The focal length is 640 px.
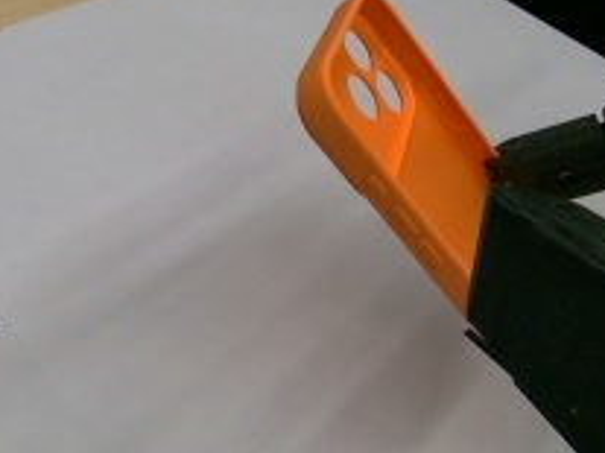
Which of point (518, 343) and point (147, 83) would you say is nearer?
point (518, 343)

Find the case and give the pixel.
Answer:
(398,150)

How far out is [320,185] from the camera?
1.205ft

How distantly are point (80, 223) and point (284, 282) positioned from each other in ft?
0.344

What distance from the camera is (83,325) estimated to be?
266mm

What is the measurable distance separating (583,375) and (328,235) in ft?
0.858

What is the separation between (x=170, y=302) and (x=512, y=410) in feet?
0.538

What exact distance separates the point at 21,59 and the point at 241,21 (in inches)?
6.30

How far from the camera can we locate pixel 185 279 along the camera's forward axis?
0.298 metres

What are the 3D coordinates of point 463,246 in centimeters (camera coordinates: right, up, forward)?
(5.4, -0.7, 23.0)

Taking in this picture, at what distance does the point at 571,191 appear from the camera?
0.250 meters

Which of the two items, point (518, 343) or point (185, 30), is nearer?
point (518, 343)

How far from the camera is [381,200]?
0.626 ft

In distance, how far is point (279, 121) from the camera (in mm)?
393

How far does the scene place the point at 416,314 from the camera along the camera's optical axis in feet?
1.078

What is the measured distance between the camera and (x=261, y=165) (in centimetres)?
36.4

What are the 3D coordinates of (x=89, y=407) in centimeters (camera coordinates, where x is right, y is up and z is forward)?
(-8.5, -7.3, 24.4)

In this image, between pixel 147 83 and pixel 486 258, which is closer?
pixel 486 258
